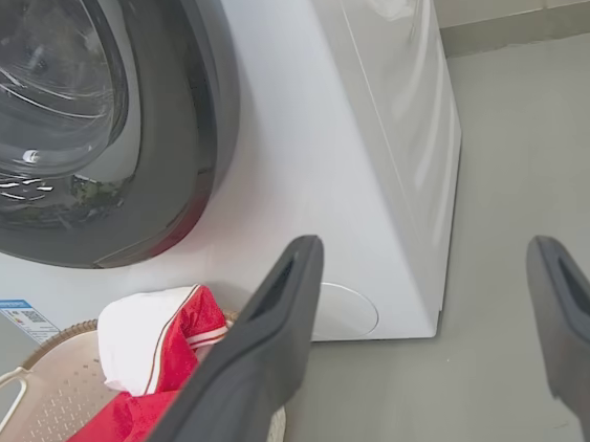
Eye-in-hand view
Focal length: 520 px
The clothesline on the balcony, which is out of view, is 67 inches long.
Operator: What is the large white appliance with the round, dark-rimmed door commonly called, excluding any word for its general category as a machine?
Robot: Washer
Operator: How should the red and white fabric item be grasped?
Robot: Gently, by a loose fold.
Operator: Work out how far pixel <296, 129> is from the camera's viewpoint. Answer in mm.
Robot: Roughly 402 millimeters.
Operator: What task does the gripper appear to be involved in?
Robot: It appears to be handling laundry.
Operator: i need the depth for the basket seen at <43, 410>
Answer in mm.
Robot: Close to 623 millimeters.
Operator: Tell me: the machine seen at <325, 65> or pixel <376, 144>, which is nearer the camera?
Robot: It's the machine seen at <325, 65>.
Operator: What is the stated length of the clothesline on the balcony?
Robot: The clothesline on the balcony is stated to be 67 inches long.
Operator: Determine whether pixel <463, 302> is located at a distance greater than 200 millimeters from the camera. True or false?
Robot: true
